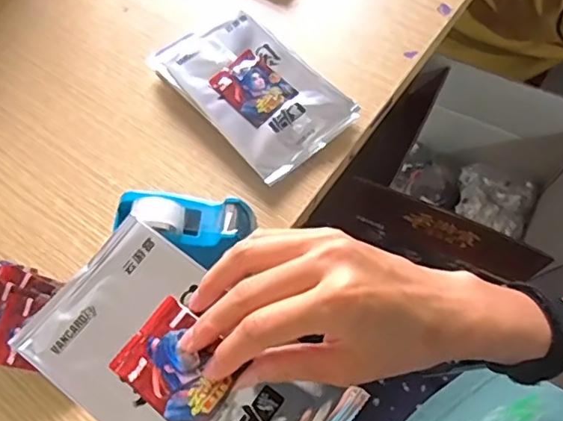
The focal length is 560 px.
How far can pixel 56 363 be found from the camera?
305 millimetres

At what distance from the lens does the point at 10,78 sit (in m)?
0.559

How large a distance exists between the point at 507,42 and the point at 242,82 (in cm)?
74.1

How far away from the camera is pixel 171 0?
0.593m

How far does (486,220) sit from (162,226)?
918 mm

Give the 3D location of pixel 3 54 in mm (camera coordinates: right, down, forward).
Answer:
(-292, -164, 574)

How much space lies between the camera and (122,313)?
32.0 cm

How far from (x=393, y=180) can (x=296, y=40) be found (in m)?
0.698

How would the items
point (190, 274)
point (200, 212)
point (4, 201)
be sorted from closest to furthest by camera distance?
point (190, 274), point (200, 212), point (4, 201)

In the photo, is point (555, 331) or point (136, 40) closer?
point (555, 331)

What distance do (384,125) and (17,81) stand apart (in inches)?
31.62

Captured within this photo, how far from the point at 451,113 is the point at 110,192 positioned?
853 mm

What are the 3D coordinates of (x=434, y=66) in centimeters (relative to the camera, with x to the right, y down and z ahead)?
(28.8, -27.4, 106.7)

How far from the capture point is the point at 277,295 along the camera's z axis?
0.273m

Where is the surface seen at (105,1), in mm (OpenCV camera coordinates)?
(-190, -226, 596)

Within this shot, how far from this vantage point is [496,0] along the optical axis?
990 mm

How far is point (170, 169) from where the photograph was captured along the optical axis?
1.661 feet

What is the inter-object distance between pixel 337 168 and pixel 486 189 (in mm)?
805

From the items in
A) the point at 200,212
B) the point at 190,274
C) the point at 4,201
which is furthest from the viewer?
the point at 4,201

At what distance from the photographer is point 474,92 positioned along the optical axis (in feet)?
3.520

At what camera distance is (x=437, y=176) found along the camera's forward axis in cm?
123.2

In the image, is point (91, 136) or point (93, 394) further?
point (91, 136)

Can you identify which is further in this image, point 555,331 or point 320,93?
point 320,93
